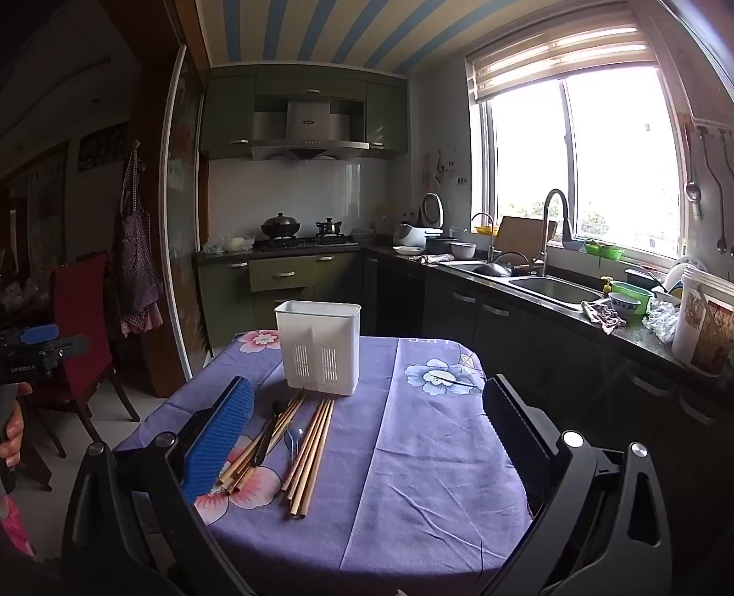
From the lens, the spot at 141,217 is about 1.11m away.
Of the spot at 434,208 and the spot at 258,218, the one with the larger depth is the spot at 258,218.
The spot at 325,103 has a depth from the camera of 1.98m.
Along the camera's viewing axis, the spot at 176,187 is 1.36m out.
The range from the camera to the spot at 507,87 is 1.29m.
